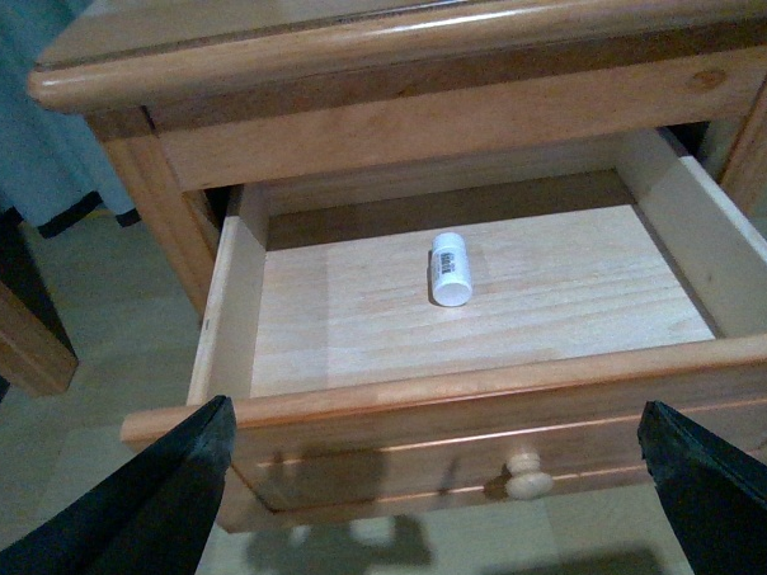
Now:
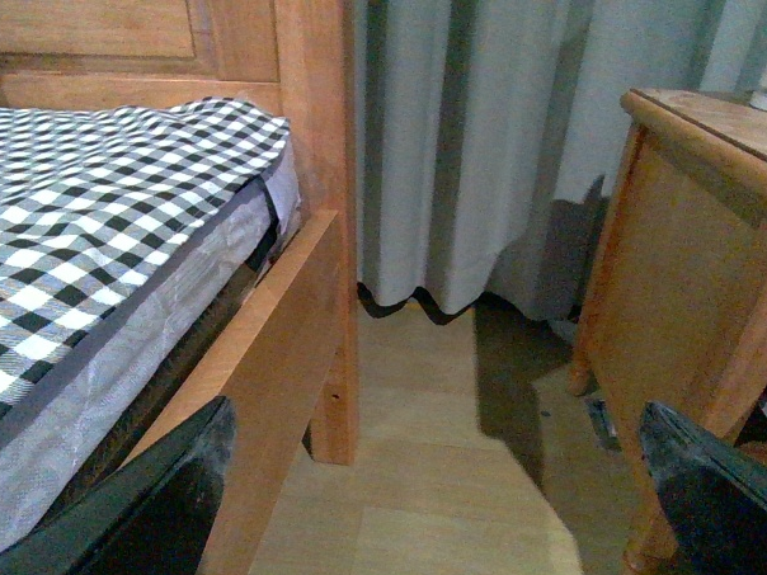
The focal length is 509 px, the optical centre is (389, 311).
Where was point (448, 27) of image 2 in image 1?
out of view
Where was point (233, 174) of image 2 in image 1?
out of view
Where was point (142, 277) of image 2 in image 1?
out of view
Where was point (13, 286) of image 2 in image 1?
out of view
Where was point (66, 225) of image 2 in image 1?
out of view
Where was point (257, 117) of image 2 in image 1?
out of view
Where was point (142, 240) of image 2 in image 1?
out of view
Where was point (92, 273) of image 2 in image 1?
out of view
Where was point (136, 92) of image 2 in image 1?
out of view
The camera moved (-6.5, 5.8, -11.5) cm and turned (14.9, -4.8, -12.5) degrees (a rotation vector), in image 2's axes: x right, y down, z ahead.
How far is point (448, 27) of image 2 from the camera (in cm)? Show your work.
In image 1: out of view, so can't triangulate
Estimated depth ≈ 81.4 cm
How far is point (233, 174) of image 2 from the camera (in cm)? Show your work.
In image 1: out of view, so can't triangulate
Estimated depth ≈ 34.9 cm
